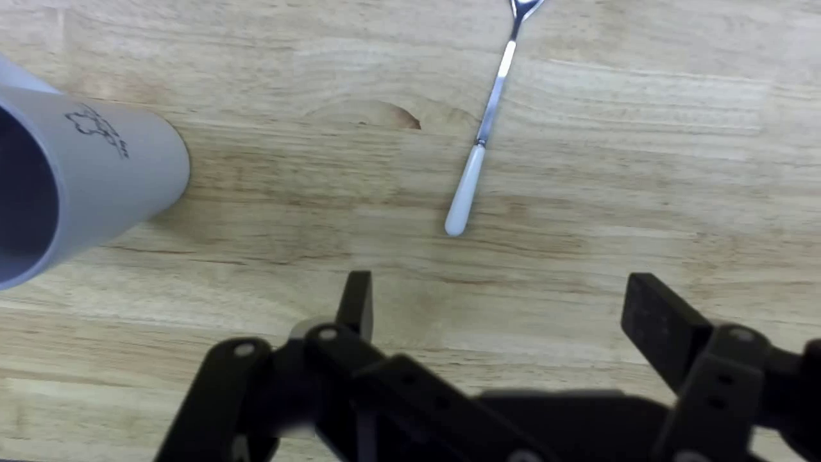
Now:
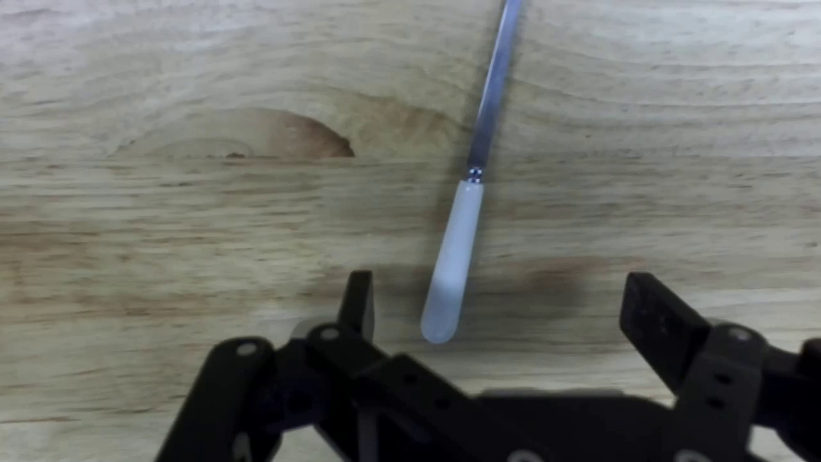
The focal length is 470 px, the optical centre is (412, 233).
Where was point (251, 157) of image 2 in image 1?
[369, 125]
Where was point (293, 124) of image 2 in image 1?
[393, 110]
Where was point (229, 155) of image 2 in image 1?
[359, 122]
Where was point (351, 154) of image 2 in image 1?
[419, 128]
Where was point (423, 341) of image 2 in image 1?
[445, 234]
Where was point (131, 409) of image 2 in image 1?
[278, 261]
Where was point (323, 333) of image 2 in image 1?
on the gripper
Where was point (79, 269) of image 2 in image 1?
[271, 175]
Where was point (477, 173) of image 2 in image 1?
[482, 142]
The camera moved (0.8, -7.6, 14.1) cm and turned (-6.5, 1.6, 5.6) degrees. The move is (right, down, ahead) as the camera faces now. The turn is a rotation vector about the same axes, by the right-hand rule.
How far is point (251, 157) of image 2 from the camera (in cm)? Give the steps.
Same point in image 1: (369, 125)
Lens distortion: small
With the camera's turn undone = (369, 125) rotated by (6.5, -1.6, -5.6) degrees = (341, 72)
Parallax in x = 341 − 251 = 90 px
Pixels from centre = 341 − 412 = -71 px
Depth = (focal length × move right − pixels from centre × move ahead) / parallax = (470 × 0.8 − (-71) × 14.1) / 90 = (376 − (-1001.1)) / 90 = 1377.1 / 90 = 15.3 cm
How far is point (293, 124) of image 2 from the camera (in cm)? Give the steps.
Same point in image 1: (393, 110)
Lens distortion: small
With the camera's turn undone = (393, 110) rotated by (6.5, -1.6, -5.6) degrees = (364, 54)
Parallax in x = 364 − 293 = 71 px
Pixels from centre = 364 − 412 = -48 px
Depth = (focal length × move right − pixels from centre × move ahead) / parallax = (470 × 0.8 − (-48) × 14.1) / 71 = (376 − (-676.8)) / 71 = 1052.8 / 71 = 14.8 cm
